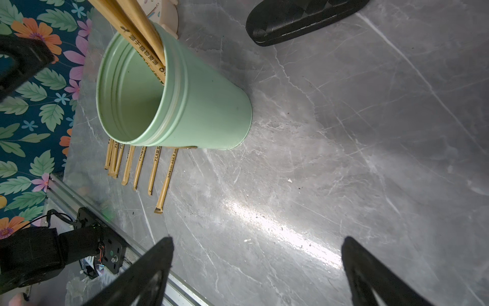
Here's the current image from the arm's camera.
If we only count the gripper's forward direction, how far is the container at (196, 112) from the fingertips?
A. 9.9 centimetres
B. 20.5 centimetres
A
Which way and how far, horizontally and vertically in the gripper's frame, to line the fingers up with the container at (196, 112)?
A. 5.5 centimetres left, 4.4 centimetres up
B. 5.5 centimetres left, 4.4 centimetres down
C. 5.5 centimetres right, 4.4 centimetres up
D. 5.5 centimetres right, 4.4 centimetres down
A
